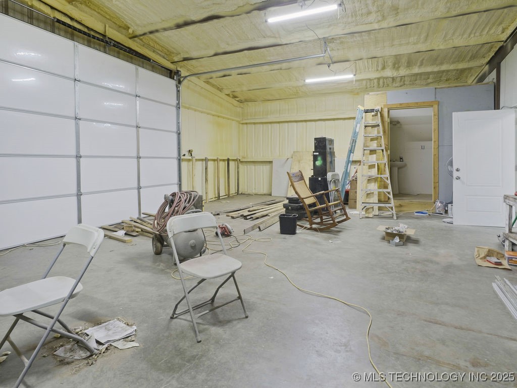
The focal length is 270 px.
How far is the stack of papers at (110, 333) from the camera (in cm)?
180.0
